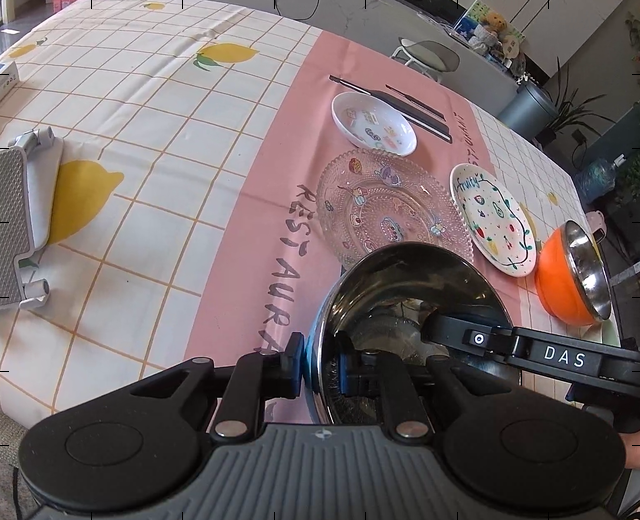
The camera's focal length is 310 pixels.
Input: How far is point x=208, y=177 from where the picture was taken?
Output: Approx. 20.7 centimeters.
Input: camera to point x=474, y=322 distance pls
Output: Approx. 16.5 centimeters.
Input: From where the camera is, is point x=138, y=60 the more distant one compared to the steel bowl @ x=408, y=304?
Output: Yes.
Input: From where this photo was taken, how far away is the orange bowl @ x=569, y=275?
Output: Approx. 23.3 centimeters.
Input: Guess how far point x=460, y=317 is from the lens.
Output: Approx. 17.2 centimeters.
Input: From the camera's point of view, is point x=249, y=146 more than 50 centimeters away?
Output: No.
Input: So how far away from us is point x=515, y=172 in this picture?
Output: Approx. 40.6 centimeters.
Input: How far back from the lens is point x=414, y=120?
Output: Approx. 34.1 centimeters.
